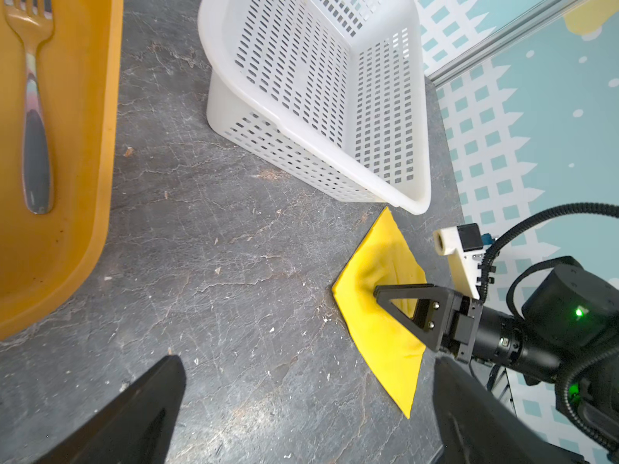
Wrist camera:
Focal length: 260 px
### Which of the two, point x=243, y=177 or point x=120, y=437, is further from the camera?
Point x=243, y=177.

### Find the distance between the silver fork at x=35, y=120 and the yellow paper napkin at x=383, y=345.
15.8 inches.

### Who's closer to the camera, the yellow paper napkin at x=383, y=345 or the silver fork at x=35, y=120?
The silver fork.

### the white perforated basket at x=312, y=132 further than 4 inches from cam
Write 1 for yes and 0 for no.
1

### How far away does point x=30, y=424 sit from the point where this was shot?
5.7 inches.

